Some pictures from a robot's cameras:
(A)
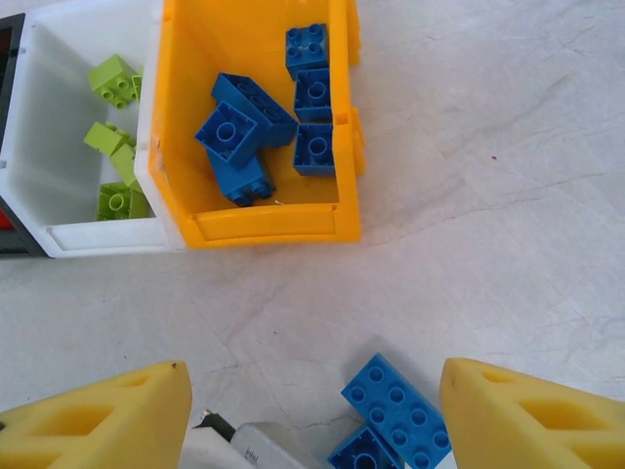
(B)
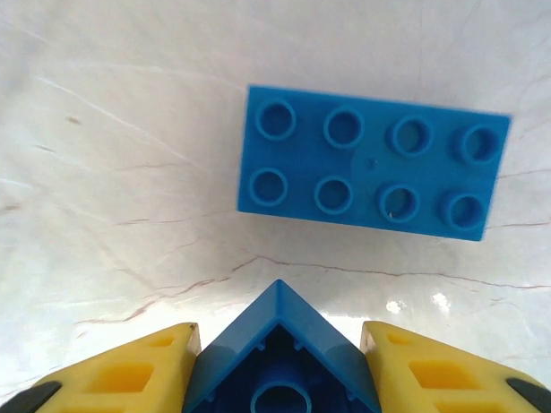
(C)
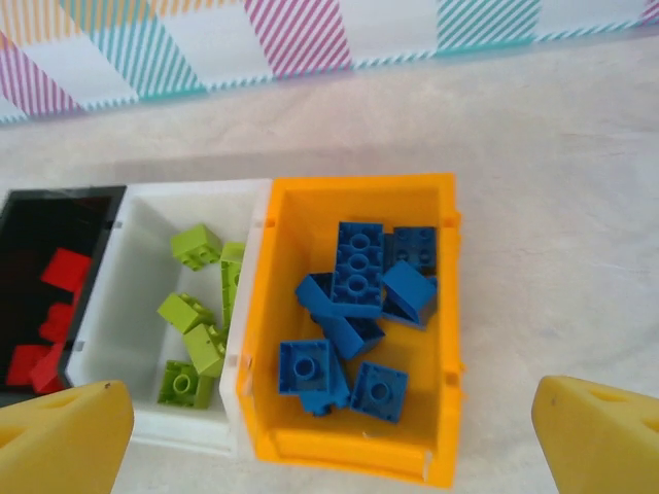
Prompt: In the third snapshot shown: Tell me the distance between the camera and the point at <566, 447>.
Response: about 8.2 centimeters

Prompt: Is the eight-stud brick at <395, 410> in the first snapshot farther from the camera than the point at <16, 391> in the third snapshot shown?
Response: no

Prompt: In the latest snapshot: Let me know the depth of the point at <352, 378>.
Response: about 28.5 centimeters

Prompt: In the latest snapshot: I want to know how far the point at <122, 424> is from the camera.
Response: about 9.0 centimeters

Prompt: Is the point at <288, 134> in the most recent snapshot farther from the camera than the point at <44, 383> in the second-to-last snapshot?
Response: yes

